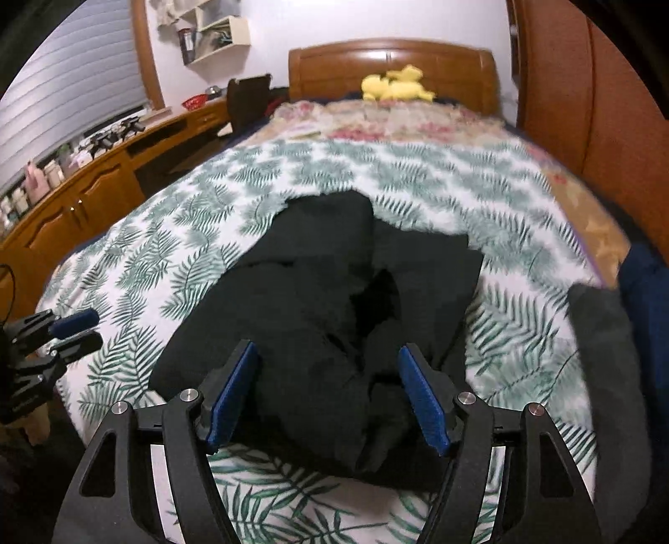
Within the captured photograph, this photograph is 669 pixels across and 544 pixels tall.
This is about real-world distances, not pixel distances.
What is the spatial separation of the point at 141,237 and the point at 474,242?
703 millimetres

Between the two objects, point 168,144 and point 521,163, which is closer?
point 521,163

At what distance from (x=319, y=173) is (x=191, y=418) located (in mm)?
619

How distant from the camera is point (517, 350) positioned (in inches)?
8.48

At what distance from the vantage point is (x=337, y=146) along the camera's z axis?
77.1 centimetres

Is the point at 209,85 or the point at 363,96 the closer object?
the point at 363,96

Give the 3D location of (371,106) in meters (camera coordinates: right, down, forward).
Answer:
(0.252, -0.978, 1.225)

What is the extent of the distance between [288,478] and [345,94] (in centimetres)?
190.3

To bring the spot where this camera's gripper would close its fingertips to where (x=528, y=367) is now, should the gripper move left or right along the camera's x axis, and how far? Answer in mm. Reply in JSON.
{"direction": "right", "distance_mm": 208}

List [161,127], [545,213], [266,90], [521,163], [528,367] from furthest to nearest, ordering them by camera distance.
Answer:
[266,90], [161,127], [521,163], [545,213], [528,367]

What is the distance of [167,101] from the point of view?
1.35m

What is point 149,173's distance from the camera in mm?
1132

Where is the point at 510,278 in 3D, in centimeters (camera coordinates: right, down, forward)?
(24.8, 0.1, 28.6)

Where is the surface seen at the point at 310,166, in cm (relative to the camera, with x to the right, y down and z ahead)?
(-4.6, -29.7, 64.4)

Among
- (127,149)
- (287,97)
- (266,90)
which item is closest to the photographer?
(127,149)

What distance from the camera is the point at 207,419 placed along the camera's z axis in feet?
0.20

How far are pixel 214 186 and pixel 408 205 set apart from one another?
0.51 meters

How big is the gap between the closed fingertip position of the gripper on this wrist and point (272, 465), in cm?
12.6

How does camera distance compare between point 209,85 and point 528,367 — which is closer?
point 528,367

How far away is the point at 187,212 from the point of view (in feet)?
1.76

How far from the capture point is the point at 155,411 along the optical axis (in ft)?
0.20

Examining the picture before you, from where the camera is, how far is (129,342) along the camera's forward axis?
269 millimetres

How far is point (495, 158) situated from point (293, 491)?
854 mm

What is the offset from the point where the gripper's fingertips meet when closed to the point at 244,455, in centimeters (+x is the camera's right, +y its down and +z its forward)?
(-7.0, 11.1, 4.0)

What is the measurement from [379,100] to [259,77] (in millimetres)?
736

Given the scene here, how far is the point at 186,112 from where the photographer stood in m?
1.22

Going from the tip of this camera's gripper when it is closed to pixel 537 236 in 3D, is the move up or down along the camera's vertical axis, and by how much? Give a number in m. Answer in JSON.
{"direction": "up", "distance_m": 0.107}
